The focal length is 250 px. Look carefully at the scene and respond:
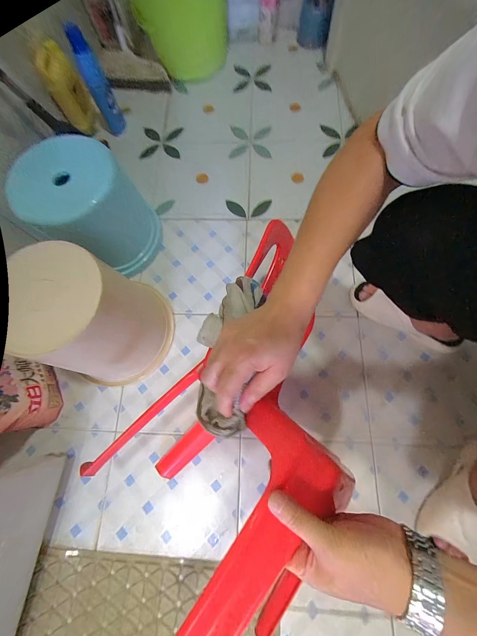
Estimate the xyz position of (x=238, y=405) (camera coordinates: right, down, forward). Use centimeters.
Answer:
(0.0, 9.7, 27.4)

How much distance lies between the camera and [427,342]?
1.984 feet

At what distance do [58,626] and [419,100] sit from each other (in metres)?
0.985

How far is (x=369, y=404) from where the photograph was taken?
599 mm

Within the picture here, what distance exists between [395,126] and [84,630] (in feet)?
3.120

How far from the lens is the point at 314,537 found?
0.703 feet

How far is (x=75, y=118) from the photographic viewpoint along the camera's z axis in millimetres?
822

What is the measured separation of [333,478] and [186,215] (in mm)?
745

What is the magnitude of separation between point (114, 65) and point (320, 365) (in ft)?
4.574

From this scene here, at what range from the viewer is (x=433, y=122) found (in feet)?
0.693

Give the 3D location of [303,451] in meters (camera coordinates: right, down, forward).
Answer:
(0.071, 0.146, 0.271)

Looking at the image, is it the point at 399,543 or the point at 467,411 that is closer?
the point at 399,543

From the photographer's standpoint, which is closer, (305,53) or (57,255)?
(57,255)

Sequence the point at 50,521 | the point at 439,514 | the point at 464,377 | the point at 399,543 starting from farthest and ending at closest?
1. the point at 464,377
2. the point at 50,521
3. the point at 439,514
4. the point at 399,543

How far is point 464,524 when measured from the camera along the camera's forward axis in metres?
0.469

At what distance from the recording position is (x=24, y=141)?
2.212 feet

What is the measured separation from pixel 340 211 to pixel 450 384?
579 millimetres

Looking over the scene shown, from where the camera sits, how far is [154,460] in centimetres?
57.7

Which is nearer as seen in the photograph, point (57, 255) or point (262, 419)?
point (262, 419)

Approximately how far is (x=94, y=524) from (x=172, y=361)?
14.99 inches

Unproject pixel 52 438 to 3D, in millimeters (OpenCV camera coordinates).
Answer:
(-449, 291, 601)

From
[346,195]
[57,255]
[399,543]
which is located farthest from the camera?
[57,255]

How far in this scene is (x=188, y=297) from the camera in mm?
695
